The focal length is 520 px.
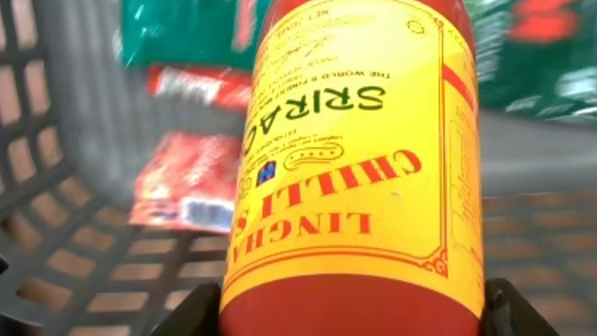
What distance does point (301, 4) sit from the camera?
0.10 meters

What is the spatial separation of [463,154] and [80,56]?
0.864 feet

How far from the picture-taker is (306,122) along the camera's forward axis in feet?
0.28

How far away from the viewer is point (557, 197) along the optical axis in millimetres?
290

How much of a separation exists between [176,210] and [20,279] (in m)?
0.07

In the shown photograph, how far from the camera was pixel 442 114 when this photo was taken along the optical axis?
8.9 centimetres

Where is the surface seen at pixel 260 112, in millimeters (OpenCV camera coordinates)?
(-7, -11, 99)

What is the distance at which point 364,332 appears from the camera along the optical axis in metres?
0.07

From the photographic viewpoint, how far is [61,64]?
295 millimetres

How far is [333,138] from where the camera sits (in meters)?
0.08

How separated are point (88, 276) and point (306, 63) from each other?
0.21m

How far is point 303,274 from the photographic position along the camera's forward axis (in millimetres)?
75

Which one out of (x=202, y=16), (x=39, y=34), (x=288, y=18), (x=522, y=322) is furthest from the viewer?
(x=39, y=34)

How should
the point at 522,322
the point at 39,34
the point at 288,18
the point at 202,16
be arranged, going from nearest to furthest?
the point at 522,322, the point at 288,18, the point at 202,16, the point at 39,34

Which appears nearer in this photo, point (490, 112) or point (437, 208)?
point (437, 208)

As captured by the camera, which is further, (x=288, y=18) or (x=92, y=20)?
(x=92, y=20)

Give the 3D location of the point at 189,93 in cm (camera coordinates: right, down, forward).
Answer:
(-6.0, -4.2, 29.7)

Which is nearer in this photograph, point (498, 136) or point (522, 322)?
point (522, 322)

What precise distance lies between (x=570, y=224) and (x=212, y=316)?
9.51 inches

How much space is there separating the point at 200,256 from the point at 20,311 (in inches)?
3.07

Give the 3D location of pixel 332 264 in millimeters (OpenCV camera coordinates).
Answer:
(5, 13, 74)

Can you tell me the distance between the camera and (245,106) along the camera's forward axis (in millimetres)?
296

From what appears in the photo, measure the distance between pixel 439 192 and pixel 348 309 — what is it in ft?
0.08
